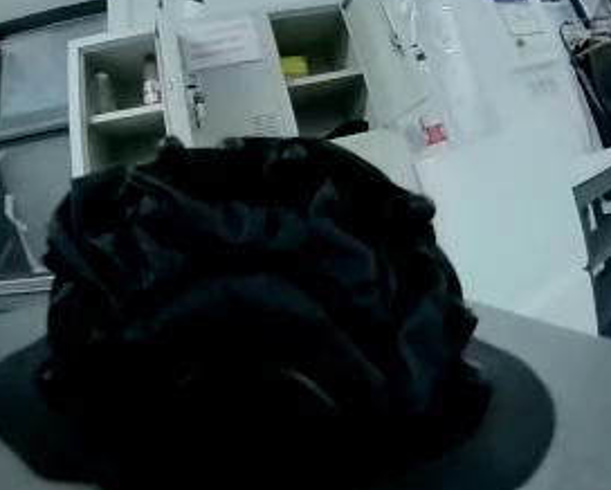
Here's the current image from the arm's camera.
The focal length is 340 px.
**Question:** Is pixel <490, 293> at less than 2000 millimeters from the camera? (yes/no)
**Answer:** Yes

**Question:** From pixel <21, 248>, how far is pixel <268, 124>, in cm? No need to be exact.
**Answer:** Best guess: 146 centimeters.

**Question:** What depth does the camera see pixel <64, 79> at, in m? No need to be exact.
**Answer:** Its depth is about 1.32 meters.

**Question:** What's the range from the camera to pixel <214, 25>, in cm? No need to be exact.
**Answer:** I'd estimate 76 centimeters.

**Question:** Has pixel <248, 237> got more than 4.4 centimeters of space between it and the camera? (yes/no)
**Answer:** Yes

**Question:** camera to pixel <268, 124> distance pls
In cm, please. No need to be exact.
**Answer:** Maybe 82 centimeters.

